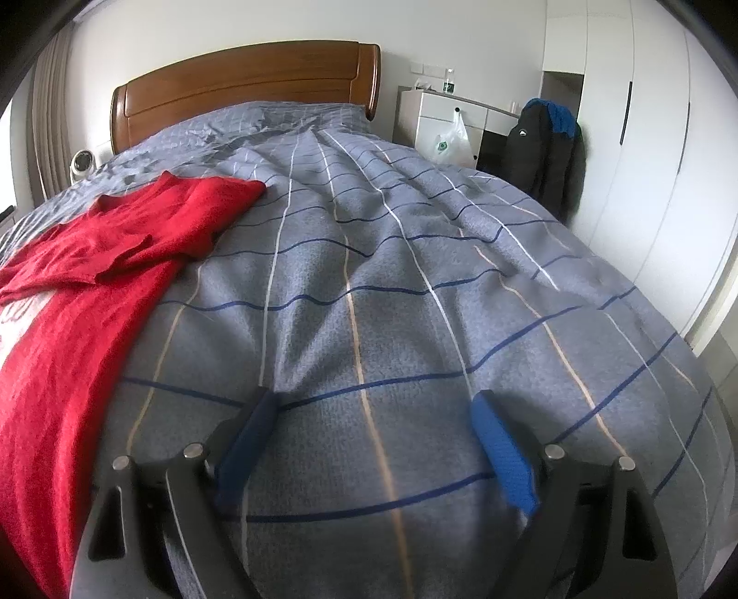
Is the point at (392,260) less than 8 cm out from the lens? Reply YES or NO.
NO
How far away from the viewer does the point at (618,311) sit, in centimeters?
13
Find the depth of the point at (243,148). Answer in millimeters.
497
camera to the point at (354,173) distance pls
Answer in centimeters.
30
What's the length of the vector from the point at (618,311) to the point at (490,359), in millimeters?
106
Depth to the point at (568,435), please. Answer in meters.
0.09
